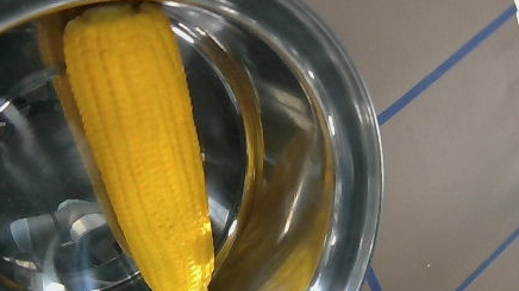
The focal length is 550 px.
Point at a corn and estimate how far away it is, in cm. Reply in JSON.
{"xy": [127, 81], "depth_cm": 23.0}
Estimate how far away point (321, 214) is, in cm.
28.2
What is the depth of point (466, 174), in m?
0.498
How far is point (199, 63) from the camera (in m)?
0.287
